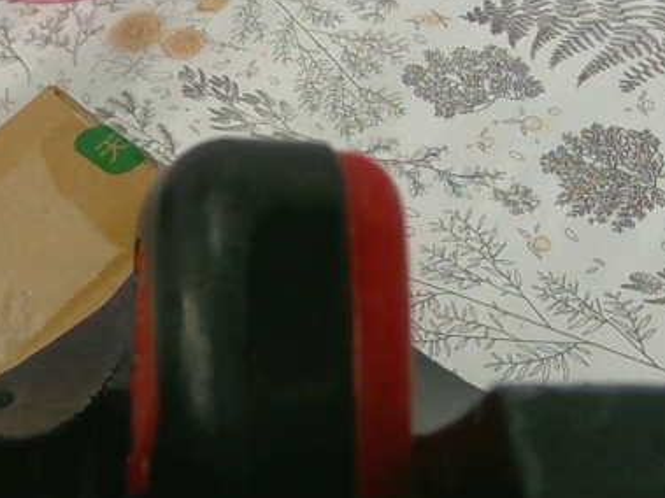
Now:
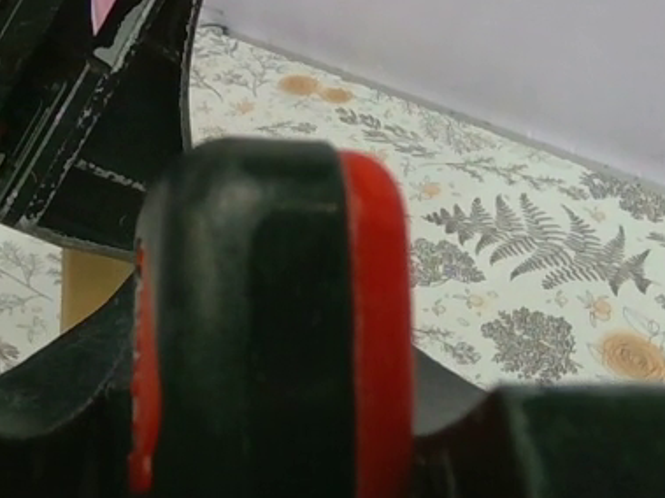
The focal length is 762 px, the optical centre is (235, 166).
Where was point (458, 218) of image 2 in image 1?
[507, 9]
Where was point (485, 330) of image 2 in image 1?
[545, 163]
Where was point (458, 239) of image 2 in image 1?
[508, 40]
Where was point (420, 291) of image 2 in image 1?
[461, 122]
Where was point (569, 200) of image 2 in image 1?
out of view
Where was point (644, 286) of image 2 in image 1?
out of view
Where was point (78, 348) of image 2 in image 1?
on the gripper
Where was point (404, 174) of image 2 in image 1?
out of view
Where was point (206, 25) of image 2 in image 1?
out of view
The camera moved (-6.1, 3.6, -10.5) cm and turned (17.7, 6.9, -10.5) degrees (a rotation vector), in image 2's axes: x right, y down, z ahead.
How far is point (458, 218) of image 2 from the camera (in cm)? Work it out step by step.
Same point in image 1: (507, 9)
Lens distortion: small
With the camera's turn undone = (507, 9) rotated by (-17.7, -6.9, 10.5) degrees = (408, 289)
Disparity in y = 289 - 218 = 71 px
Pixels from centre = 289 - 166 = 123 px
Depth = (focal length * move down - pixels from centre * move ahead) / disparity = (762 * 3.6 - 123 * (-10.5)) / 71 = (2743.2 - (-1291.5)) / 71 = 4034.7 / 71 = 56.8 cm
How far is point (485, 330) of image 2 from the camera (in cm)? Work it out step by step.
Same point in image 1: (545, 163)
Lens distortion: small
With the camera's turn undone = (545, 163) rotated by (-17.7, -6.9, 10.5) degrees = (430, 451)
Disparity in y = 451 - 330 = 121 px
Pixels from centre = 451 - 166 = 285 px
Depth = (focal length * move down - pixels from centre * move ahead) / disparity = (762 * 3.6 - 285 * (-10.5)) / 121 = (2743.2 - (-2992.5)) / 121 = 5735.7 / 121 = 47.4 cm
